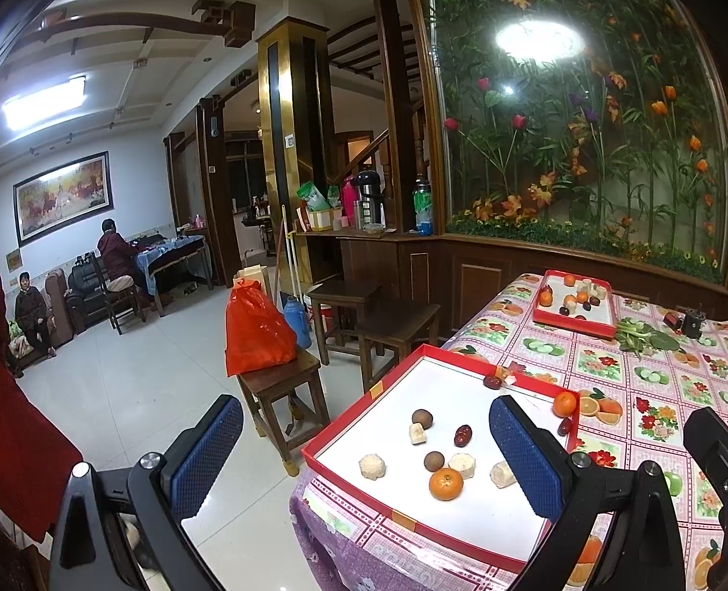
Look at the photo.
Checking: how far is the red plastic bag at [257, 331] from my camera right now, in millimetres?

931 mm.

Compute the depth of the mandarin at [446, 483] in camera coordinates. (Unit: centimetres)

Around 22.6 cm.

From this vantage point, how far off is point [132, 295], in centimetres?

It's 265.0 cm away.

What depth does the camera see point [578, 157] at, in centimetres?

It's roughly 104.2 cm from the lens.

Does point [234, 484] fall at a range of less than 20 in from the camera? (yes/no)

No

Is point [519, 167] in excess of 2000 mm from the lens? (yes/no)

No

